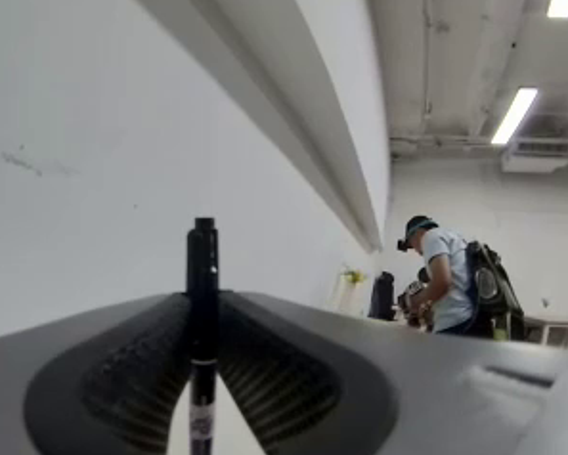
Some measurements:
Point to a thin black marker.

[199, 266]

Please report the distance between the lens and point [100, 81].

~280 mm

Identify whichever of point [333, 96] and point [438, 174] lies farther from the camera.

Point [438, 174]

